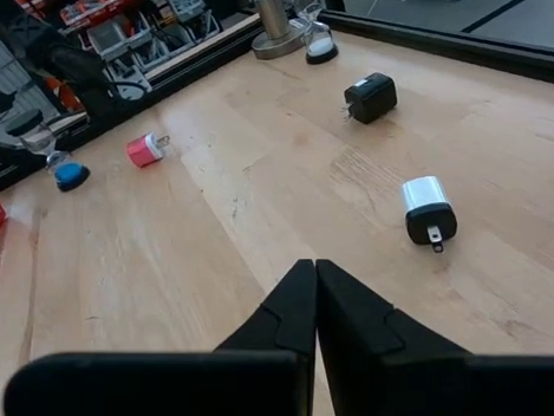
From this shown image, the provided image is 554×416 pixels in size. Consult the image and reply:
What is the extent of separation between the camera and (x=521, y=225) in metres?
0.238

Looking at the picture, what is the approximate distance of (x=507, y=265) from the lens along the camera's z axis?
224 millimetres

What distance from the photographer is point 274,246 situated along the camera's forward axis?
300mm

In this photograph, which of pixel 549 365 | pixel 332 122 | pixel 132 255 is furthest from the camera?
pixel 332 122

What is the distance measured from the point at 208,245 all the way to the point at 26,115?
0.313m

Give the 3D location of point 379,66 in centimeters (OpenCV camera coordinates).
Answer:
(12.1, -16.6, 45.1)

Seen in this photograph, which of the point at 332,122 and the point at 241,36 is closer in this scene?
the point at 332,122

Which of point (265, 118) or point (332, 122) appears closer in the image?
point (332, 122)

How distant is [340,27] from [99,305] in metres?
0.494

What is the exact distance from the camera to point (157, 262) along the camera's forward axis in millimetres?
335

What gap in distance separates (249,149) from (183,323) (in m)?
0.209

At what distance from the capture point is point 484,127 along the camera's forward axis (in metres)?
0.314

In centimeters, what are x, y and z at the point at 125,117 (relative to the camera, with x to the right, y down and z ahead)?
(-24.4, -14.6, 61.8)

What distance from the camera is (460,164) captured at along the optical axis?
11.58 inches

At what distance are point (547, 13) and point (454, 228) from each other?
2.380 m

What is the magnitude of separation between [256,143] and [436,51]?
0.222 m

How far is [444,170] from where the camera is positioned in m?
0.295

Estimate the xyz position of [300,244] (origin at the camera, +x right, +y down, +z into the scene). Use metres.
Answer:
(0.018, 0.027, 0.292)

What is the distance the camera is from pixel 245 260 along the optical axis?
0.300m

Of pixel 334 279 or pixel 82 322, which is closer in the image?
pixel 334 279

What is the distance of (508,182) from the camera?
0.873ft

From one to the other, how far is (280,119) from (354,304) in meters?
0.385

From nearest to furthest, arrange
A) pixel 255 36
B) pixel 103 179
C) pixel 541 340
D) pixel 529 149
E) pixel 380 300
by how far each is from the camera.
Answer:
pixel 380 300 → pixel 541 340 → pixel 529 149 → pixel 103 179 → pixel 255 36
